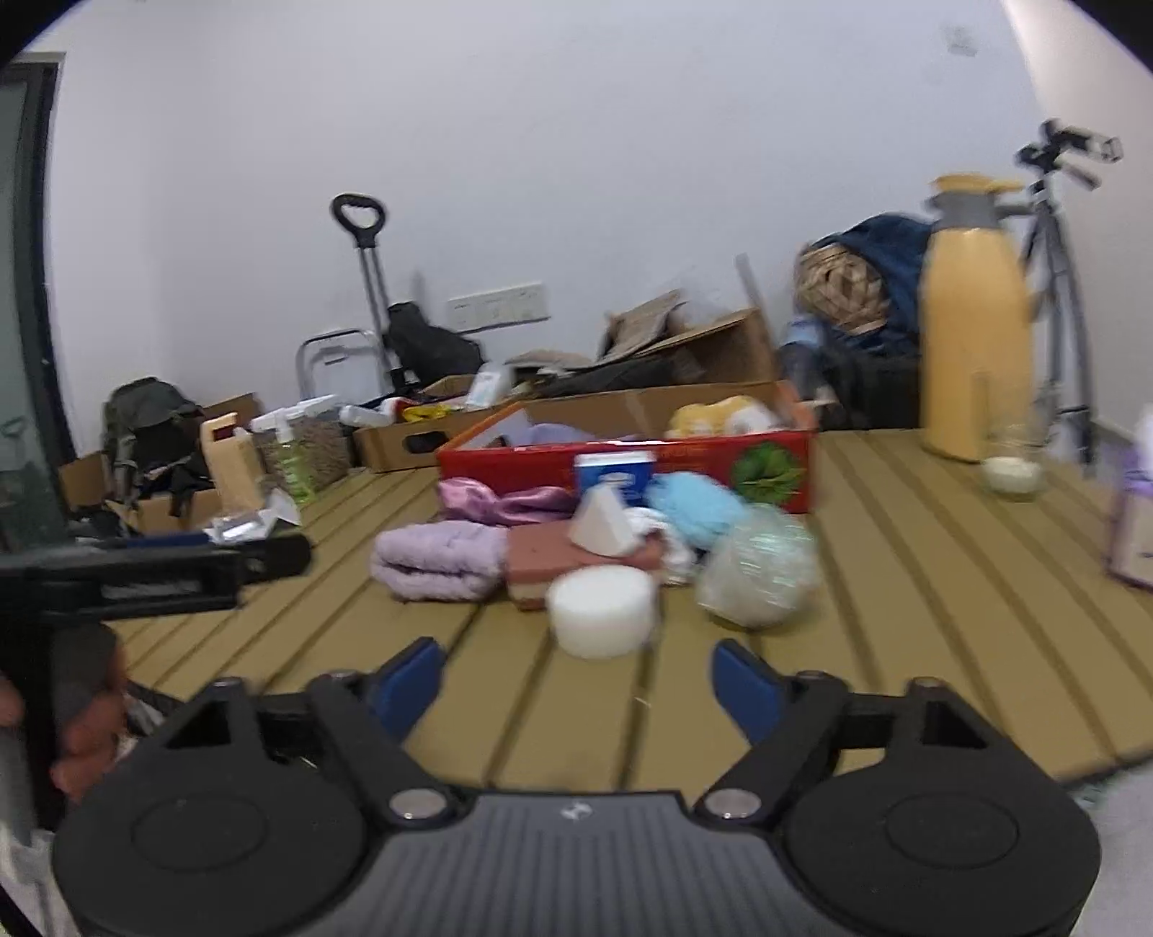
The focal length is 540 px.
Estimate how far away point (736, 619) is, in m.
0.280
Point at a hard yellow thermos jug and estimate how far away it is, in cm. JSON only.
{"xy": [974, 290], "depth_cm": 37.8}
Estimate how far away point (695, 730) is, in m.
0.224
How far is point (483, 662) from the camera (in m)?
0.294
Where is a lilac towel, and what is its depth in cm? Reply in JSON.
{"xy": [446, 561], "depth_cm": 34.5}
